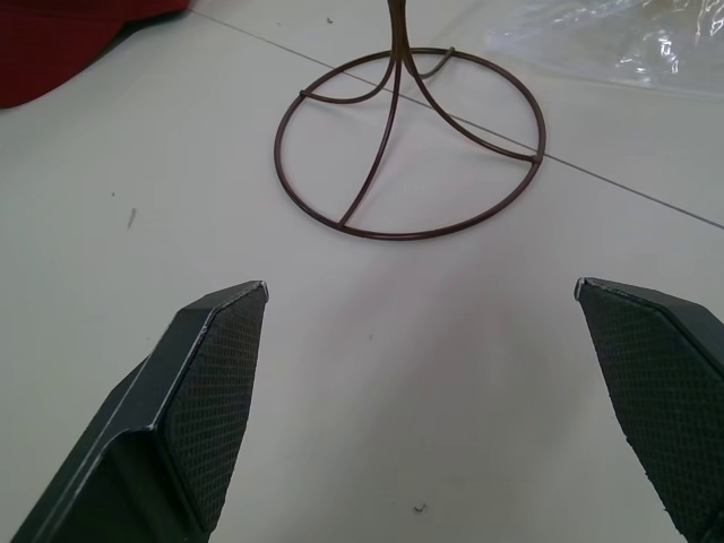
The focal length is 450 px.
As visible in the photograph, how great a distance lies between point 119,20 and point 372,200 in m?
0.288

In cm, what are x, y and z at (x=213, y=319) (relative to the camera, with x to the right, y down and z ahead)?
(-2.3, 0.8, 7.3)

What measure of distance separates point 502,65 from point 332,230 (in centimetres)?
17.6

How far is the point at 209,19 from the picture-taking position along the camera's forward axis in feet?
1.307

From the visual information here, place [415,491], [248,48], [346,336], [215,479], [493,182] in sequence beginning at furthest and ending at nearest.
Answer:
[248,48] → [493,182] → [346,336] → [415,491] → [215,479]

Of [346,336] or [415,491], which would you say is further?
[346,336]

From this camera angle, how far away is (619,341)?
86 millimetres

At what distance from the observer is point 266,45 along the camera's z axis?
0.358 metres

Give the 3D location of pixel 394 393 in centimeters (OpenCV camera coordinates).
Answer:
(1.5, 4.9, 17.8)

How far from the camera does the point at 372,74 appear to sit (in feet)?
1.032

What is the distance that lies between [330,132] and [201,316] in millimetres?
232

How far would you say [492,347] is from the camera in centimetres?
18.1

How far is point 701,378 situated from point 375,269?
0.163 metres

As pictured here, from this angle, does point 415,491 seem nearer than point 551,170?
Yes

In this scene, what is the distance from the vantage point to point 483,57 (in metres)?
0.311

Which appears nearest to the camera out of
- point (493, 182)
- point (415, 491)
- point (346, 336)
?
point (415, 491)

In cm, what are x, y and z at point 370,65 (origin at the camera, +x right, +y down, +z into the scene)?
(1.1, -14.8, 32.0)

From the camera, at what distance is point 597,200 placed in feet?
0.757

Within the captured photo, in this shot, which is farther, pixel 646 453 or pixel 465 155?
pixel 465 155

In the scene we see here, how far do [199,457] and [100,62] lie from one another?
0.424m

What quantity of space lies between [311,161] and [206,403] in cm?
22.2

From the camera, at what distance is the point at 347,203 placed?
0.818ft

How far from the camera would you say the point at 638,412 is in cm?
8.0
